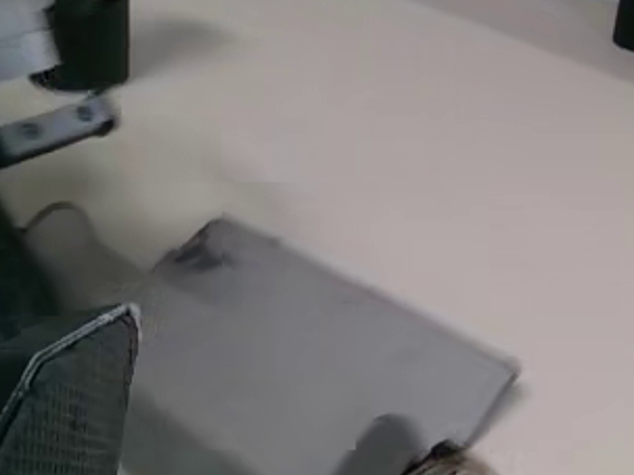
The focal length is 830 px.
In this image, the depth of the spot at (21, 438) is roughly 68mm.
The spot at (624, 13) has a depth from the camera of 645mm.
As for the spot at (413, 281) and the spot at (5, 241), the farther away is the spot at (413, 281).
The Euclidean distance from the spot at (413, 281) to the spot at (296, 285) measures 49mm.
